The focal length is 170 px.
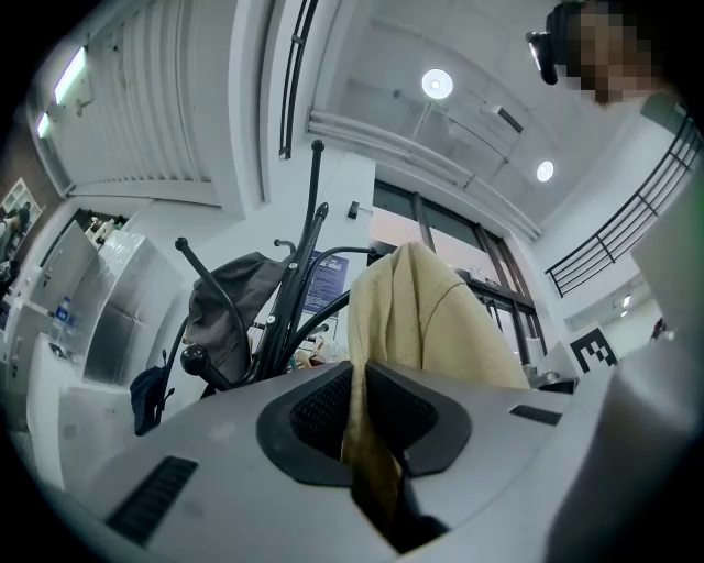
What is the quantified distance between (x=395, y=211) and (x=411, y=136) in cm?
162.7

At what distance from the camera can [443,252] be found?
2203 mm

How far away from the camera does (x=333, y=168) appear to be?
1948 mm

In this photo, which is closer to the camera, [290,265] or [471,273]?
[290,265]

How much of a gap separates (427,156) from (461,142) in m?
0.82

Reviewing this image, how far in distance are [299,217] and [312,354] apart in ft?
3.63

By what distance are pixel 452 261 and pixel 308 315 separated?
2134mm

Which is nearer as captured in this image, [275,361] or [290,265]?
[275,361]

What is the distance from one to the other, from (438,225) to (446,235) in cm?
28.7

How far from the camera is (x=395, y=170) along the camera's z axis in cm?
263.5

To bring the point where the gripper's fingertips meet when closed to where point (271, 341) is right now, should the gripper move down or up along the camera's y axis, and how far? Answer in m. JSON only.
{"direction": "down", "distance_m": 0.028}

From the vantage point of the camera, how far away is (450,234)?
103.92 inches

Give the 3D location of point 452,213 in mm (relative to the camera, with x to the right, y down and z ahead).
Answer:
(2079, -1418, 3081)

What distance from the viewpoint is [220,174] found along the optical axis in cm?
84.4

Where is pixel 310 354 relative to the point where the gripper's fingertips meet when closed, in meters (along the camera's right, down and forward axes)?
(-0.198, 0.270, 0.566)

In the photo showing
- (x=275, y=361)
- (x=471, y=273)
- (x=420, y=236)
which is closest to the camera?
(x=275, y=361)

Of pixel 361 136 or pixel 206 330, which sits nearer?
pixel 206 330

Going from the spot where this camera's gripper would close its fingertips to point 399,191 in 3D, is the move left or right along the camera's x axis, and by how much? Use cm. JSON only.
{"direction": "right", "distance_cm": 85.5}

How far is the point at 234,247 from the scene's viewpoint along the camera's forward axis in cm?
100.3

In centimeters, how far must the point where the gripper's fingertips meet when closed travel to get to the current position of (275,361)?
14.8

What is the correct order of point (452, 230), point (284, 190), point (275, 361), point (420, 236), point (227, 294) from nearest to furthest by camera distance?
point (275, 361), point (227, 294), point (284, 190), point (420, 236), point (452, 230)

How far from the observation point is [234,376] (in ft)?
0.60

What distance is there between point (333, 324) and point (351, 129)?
3184mm

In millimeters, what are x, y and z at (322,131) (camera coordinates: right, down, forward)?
(-546, -2595, 2280)

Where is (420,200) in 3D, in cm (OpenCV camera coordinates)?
(123.5, -149.3, 279.9)

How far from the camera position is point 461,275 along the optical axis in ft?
6.18

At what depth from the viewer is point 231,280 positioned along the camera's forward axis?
23.9cm
